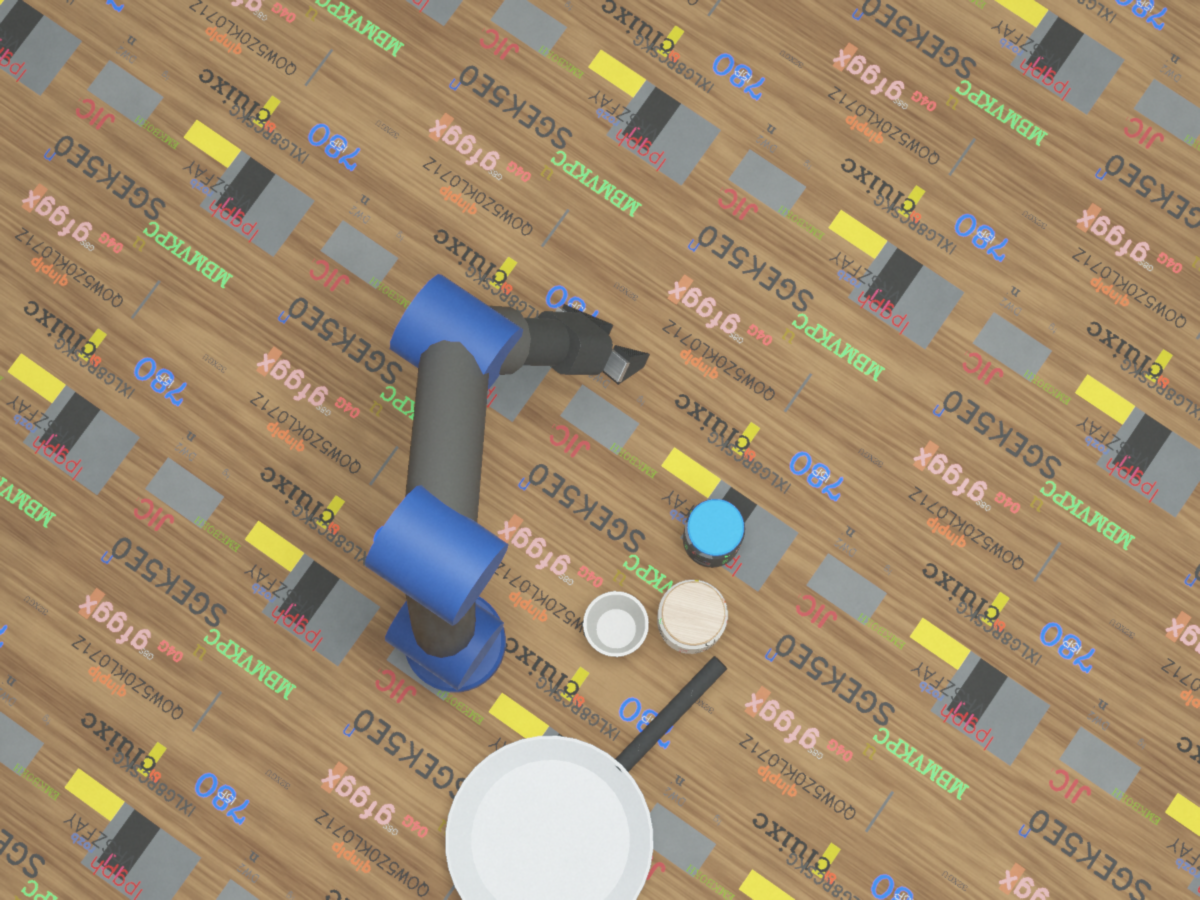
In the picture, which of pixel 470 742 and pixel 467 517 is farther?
pixel 470 742

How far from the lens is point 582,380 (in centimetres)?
267.5

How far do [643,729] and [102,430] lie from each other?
74.9cm

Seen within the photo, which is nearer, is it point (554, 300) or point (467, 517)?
point (467, 517)

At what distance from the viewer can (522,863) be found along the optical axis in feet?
8.469

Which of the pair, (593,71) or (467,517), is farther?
(593,71)

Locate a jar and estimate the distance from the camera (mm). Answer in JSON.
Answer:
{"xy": [692, 616], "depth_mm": 2519}

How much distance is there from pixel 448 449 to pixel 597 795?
26.61 inches

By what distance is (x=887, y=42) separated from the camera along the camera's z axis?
8.980ft

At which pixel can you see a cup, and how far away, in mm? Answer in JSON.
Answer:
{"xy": [615, 624], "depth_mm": 2624}

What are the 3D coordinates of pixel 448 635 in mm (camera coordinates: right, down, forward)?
(-157, 192, 2278)

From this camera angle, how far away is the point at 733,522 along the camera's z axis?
8.271 feet

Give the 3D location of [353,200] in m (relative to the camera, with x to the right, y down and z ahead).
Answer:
(-0.304, -0.307, 2.713)

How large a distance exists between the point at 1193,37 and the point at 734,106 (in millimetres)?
577

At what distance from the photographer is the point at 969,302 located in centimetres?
268.5

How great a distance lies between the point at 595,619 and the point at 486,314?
1.841 feet

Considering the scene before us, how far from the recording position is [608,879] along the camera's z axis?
257.7cm

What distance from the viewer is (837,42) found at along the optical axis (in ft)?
8.983

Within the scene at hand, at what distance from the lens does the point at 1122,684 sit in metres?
2.610
